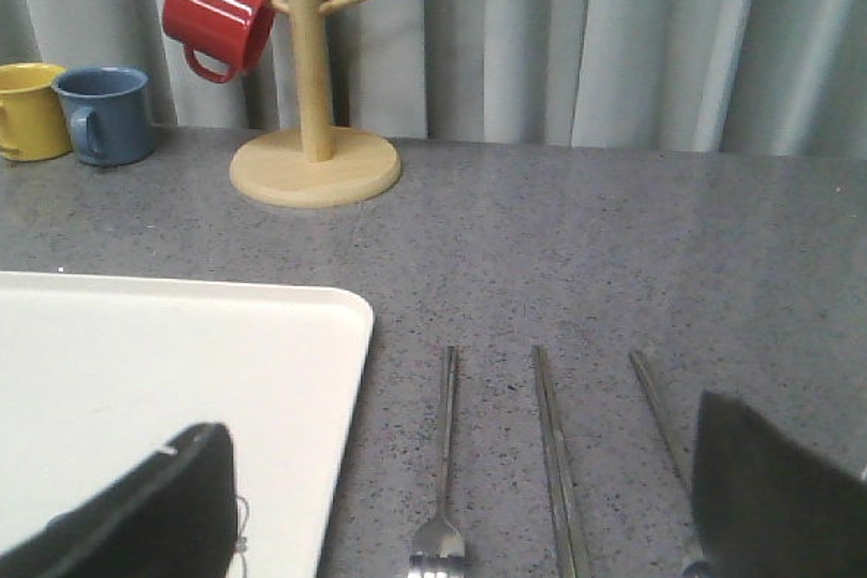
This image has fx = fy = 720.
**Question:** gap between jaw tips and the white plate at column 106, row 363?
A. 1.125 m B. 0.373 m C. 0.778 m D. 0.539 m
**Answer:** B. 0.373 m

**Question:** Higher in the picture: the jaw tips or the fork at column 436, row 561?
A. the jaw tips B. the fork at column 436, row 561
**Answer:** A. the jaw tips

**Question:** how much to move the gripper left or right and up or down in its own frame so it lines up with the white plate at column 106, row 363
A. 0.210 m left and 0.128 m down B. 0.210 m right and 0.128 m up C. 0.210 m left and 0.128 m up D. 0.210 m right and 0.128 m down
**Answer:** A. 0.210 m left and 0.128 m down

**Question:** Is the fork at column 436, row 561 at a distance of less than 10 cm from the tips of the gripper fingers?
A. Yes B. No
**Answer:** B. No

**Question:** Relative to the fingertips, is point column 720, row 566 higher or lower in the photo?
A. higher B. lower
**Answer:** B. lower

